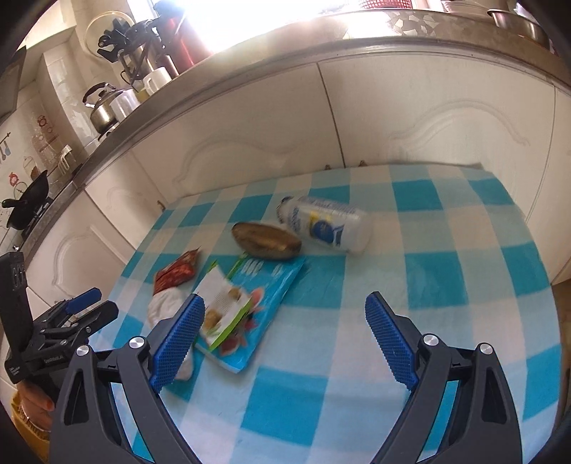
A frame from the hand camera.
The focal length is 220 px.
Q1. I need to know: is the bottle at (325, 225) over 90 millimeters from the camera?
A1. Yes.

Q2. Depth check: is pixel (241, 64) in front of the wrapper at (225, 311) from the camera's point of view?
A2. No.

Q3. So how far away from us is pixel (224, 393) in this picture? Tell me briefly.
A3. 141 millimeters, roughly.

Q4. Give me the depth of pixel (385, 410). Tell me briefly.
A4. I'd say 101 millimeters.

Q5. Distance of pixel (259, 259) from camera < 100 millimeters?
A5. No.

